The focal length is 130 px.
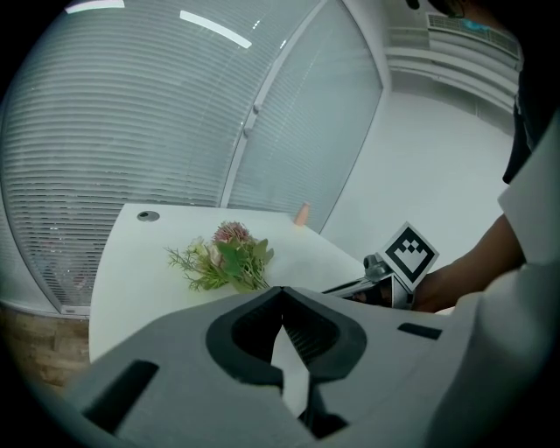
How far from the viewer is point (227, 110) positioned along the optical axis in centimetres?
38.7

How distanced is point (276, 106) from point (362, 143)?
1.030m

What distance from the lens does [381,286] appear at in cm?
12.8

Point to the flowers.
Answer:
(227, 260)

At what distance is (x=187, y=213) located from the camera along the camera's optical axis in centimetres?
39.7

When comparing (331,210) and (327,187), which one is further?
(331,210)

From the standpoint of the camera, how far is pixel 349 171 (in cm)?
114.5

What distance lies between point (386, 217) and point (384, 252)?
3.998 ft

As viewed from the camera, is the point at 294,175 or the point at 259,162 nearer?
the point at 259,162

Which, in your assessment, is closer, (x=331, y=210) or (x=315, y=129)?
(x=315, y=129)

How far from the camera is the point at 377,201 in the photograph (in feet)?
3.460

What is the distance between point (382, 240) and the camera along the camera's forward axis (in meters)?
1.037

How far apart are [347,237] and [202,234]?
1270mm

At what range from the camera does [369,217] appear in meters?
1.105

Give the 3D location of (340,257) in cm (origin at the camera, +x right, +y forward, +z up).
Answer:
(27.3, 55.9, -16.2)

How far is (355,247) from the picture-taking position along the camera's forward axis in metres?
1.191

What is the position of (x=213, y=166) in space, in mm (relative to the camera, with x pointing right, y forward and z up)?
(-268, 469, 221)

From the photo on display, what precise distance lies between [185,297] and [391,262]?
0.302m
